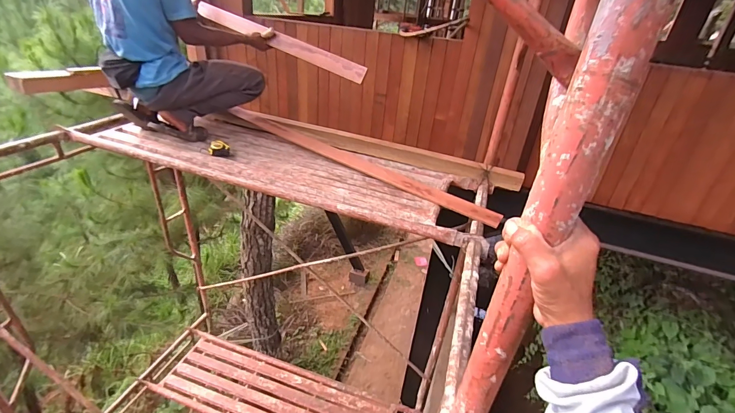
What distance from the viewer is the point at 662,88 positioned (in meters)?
1.481

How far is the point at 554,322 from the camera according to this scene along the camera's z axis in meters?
0.314

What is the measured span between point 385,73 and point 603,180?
1.198m

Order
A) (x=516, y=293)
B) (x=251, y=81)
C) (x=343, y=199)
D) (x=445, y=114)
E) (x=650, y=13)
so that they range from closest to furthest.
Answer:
(x=650, y=13)
(x=516, y=293)
(x=343, y=199)
(x=251, y=81)
(x=445, y=114)

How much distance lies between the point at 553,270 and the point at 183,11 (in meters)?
1.609

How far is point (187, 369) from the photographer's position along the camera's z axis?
2441 millimetres

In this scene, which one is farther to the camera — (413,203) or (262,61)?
(262,61)

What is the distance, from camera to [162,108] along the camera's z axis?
5.024 ft

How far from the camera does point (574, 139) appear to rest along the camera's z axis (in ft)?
0.898

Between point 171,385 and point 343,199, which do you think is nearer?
point 343,199

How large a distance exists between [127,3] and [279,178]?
2.663ft

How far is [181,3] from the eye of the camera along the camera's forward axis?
4.444 feet

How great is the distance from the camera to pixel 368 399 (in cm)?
235.3

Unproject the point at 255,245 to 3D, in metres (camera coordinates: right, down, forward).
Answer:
(-0.889, 0.308, 2.816)

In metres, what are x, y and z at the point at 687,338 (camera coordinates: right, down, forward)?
(1.928, 0.794, 2.137)

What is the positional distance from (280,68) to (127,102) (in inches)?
31.76

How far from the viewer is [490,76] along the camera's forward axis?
163.0 centimetres

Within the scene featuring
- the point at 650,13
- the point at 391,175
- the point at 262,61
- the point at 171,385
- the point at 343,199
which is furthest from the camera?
the point at 171,385

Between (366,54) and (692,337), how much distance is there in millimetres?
2521

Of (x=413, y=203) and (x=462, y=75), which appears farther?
(x=462, y=75)

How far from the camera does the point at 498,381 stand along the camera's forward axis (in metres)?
0.408

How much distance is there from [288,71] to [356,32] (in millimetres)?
466

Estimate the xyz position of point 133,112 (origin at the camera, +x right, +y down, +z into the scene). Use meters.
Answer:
(-1.049, -0.420, 1.591)
